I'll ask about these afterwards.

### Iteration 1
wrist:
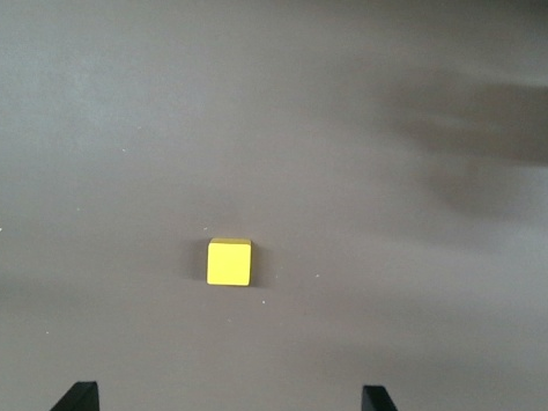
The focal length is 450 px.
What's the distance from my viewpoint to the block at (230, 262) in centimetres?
52.2
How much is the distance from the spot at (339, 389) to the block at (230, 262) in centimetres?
23.4
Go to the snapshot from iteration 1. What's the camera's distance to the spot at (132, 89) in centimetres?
55.9

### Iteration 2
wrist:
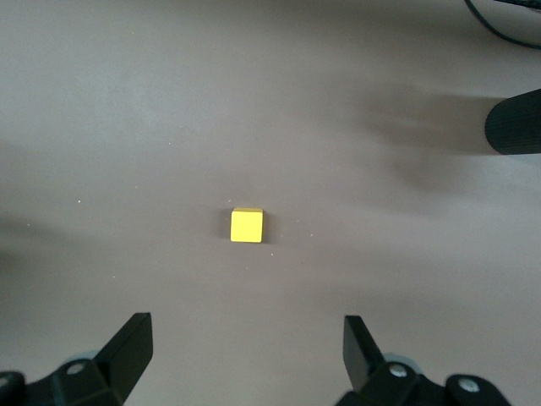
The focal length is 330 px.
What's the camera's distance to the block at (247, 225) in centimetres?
52.6
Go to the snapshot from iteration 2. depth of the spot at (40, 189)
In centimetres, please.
57.0
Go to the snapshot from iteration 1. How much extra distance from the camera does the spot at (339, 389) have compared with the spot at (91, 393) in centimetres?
44.6
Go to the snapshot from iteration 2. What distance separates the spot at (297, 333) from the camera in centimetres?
59.9
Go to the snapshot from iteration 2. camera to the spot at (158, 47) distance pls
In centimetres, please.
54.3
